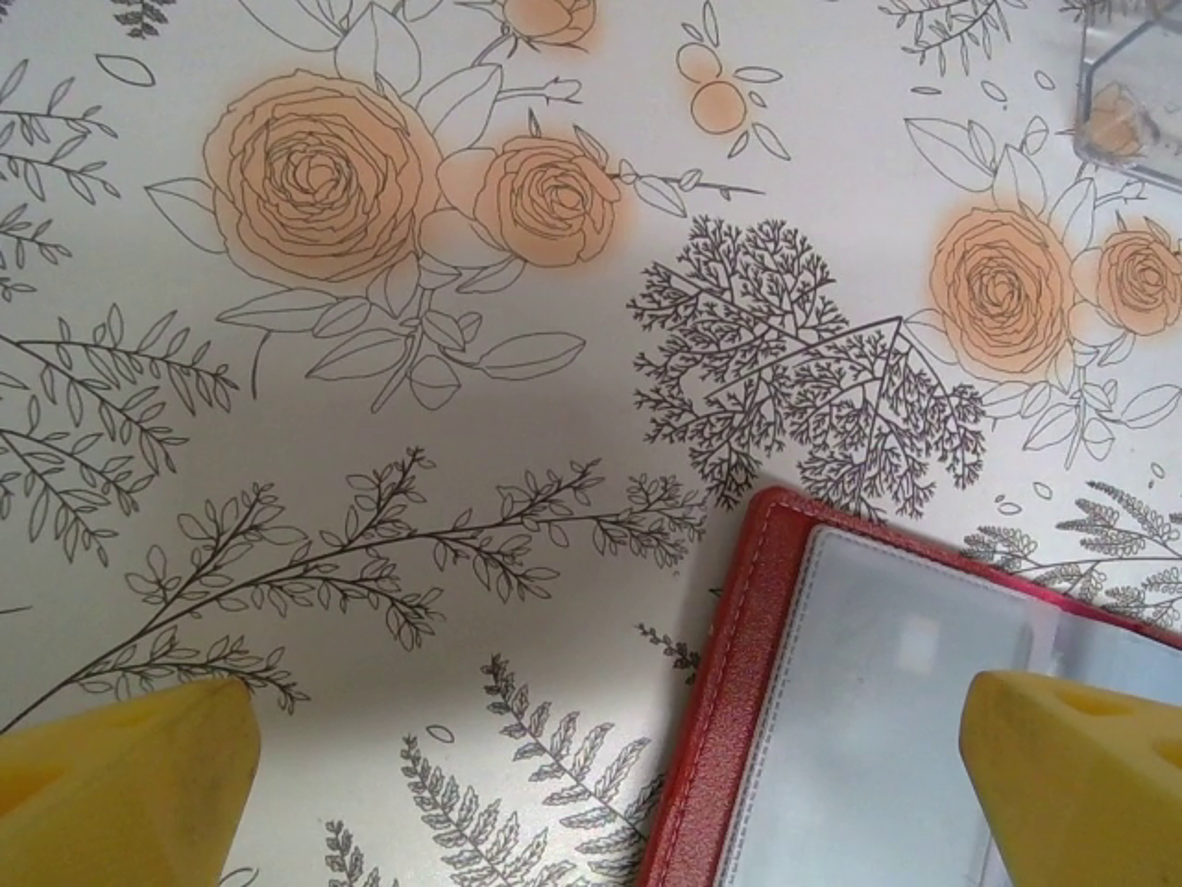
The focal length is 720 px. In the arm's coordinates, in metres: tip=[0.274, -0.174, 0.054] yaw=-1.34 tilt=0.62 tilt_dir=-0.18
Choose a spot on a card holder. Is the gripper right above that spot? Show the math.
Card holder: pixel (887, 703)
Spot straight below the gripper: (549, 654)
Offset right in the picture: about 0.070 m
Offset up in the picture: about -0.013 m
Picture right, in the arm's axes = (cos(yaw), sin(yaw)) = (cos(-1.34), sin(-1.34)) = (0.229, -0.973)
Picture up, in the arm's axes = (-sin(yaw), cos(yaw)) = (0.973, 0.229)
Move = offset right * picture right + offset up * picture up = 0.070 * (0.229, -0.973) + (-0.013) * (0.973, 0.229) = (0.003, -0.071) m
Target = tip + move = (0.274, -0.174) + (0.003, -0.071) = (0.277, -0.245) m
Distance to move = sqrt(0.003^2 + (-0.071)^2) = 0.071 m
Lined up (within 0.02 m)? 0.071 >= 0.02, so no
